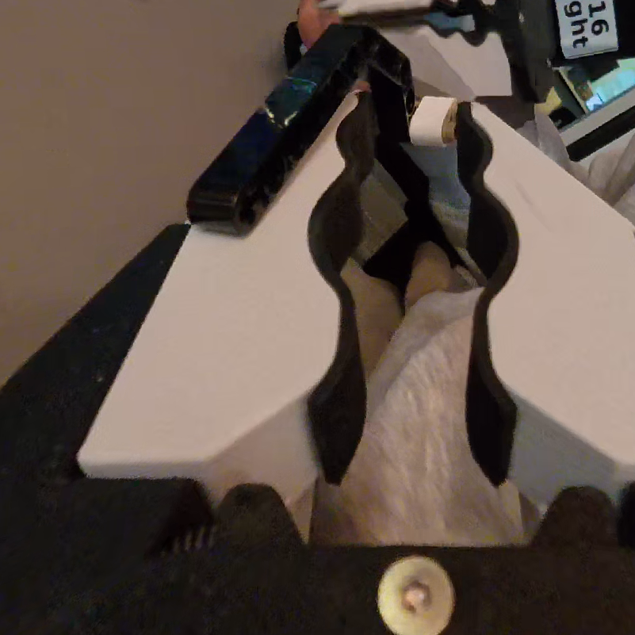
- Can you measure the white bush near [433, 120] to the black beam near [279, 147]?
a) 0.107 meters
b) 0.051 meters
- b
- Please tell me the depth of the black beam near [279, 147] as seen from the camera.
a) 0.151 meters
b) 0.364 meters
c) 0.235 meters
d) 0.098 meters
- d
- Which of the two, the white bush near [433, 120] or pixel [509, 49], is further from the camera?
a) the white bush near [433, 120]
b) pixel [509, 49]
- b
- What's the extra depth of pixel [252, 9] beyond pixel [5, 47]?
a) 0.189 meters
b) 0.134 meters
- b
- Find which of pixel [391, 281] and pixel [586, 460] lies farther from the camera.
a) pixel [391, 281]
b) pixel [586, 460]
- a
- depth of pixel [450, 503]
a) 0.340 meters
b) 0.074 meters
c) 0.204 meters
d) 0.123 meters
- c
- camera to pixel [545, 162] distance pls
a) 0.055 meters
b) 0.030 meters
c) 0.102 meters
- c
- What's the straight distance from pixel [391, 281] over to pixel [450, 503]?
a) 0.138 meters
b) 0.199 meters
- a
